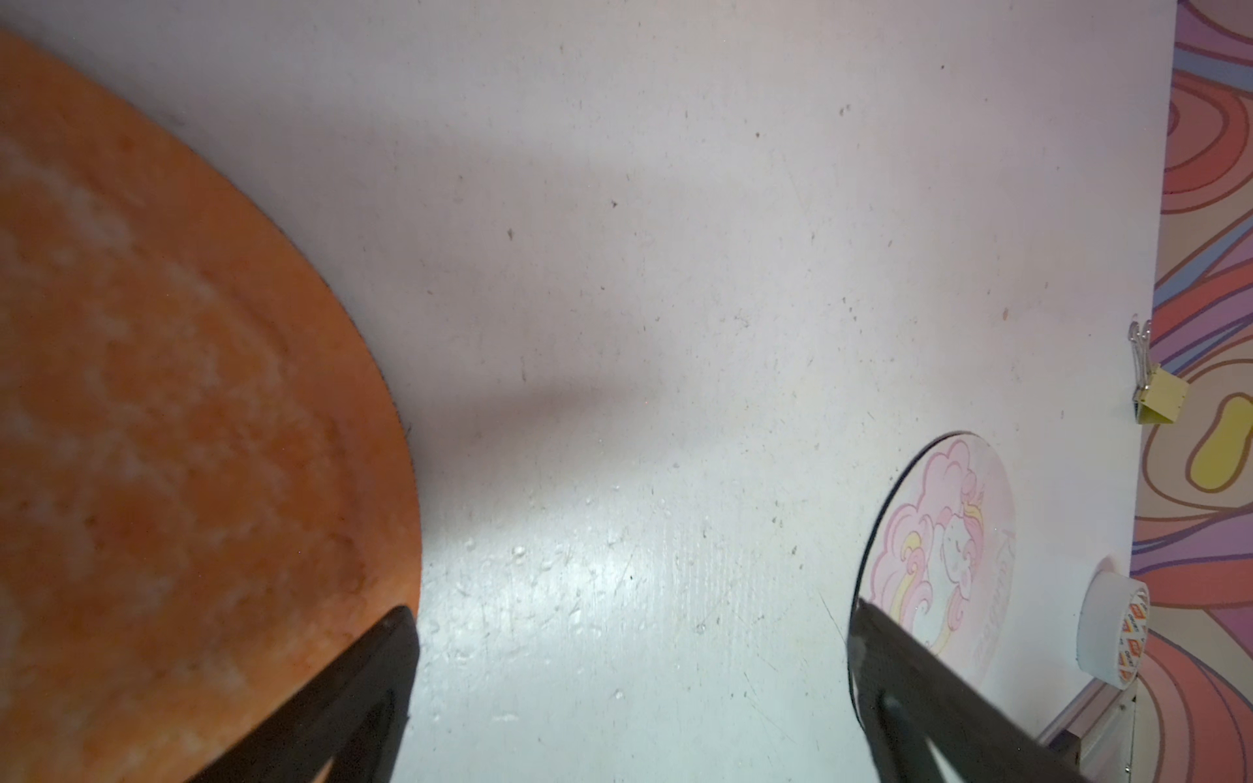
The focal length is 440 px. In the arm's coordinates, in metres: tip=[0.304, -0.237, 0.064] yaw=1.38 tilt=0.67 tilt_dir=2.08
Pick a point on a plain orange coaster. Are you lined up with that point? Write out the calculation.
Plain orange coaster: pixel (169, 440)
Spot straight below the gripper: (546, 551)
Gap right in the picture ~ -0.081 m
Gap up in the picture ~ 0.040 m
Picture right, in the arm's axes = (cos(yaw), sin(yaw)) = (cos(1.38), sin(1.38)) = (0.190, 0.982)
Picture up, in the arm's axes = (-sin(yaw), cos(yaw)) = (-0.982, 0.190)
Move = gap right * picture right + gap up * picture up = -0.081 * (0.190, 0.982) + 0.040 * (-0.982, 0.190) = (-0.055, -0.072) m
New position = tip + move = (0.304, -0.237) + (-0.055, -0.072) = (0.249, -0.309) m
Length of the move = sqrt((-0.055)**2 + (-0.072)**2) = 0.091 m
Lined up (within 0.02 m)? 0.091 >= 0.02, so no
